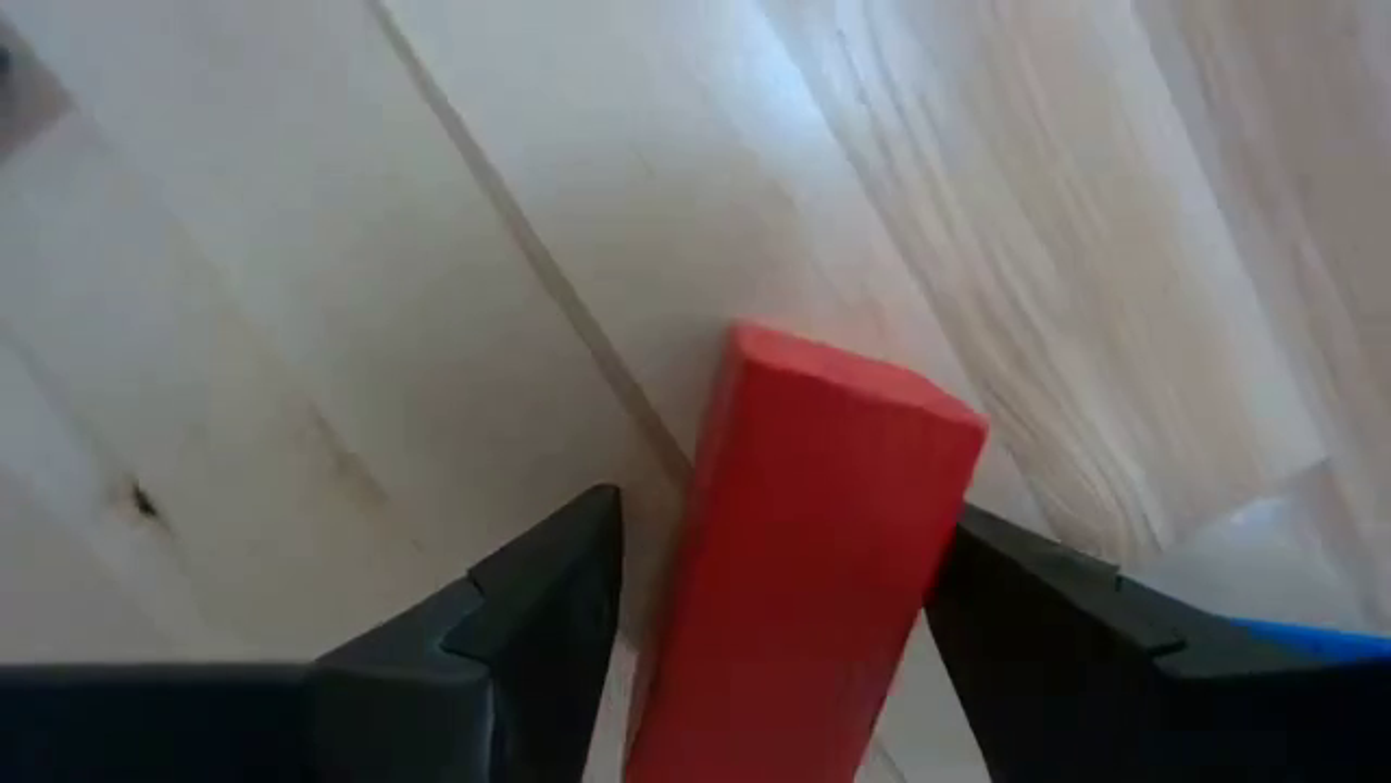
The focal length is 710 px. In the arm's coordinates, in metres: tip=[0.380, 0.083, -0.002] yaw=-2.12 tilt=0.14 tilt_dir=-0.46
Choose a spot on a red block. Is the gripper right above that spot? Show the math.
Red block: at (816, 544)
Going straight down, the gripper lands at: (777, 515)
Gap right in the image ≈ 0.003 m
Gap up in the image ≈ 0.007 m (measured parallel to the ground, though from here the point appears below the landing spot)
Image right, in the arm's axes = (cos(yaw), sin(yaw)) = (cos(-2.12), sin(-2.12)) = (-0.522, -0.853)
Image up, in the arm's axes = (-sin(yaw), cos(yaw)) = (0.853, -0.522)
Move = gap right * image right + gap up * image up = 0.003 * (-0.522, -0.853) + 0.007 * (0.853, -0.522) = (0.004, -0.006) m
Goal = tip + move = (0.380, 0.083) + (0.004, -0.006) = (0.384, 0.077) m
Length of the move = sqrt(0.004^2 + (-0.006)^2) = 0.007 m
Lined up (within 0.02 m)? 0.007 < 0.02, so yes
